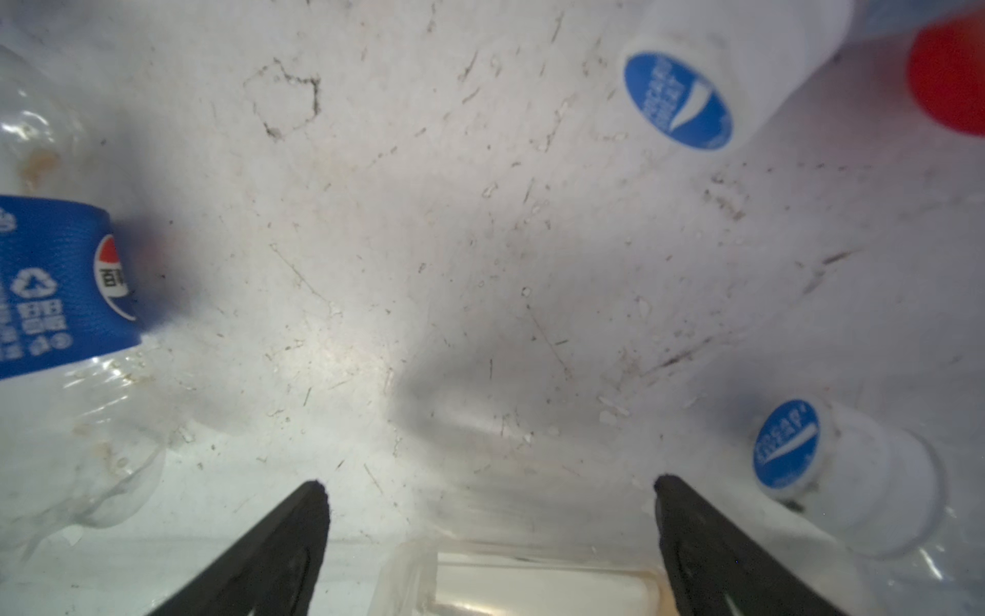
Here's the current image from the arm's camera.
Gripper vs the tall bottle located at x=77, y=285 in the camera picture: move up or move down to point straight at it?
Up.
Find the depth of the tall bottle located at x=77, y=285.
Approximately 0.097 metres.
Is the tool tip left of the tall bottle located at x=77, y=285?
No.
